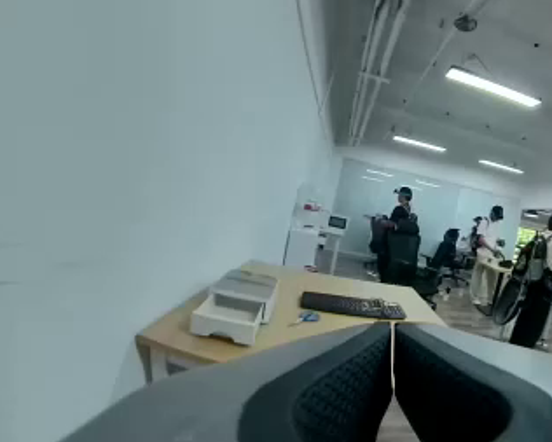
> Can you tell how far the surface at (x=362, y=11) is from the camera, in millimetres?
Depth: 2413 mm.
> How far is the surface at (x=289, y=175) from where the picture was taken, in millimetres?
Approximately 2183 mm.
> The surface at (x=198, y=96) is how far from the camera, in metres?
Depth: 0.751 m.
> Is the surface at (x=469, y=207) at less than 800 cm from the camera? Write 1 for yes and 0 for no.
1
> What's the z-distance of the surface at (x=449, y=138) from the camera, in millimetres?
Approximately 4146 mm.
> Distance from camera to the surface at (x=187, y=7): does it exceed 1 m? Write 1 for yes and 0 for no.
0
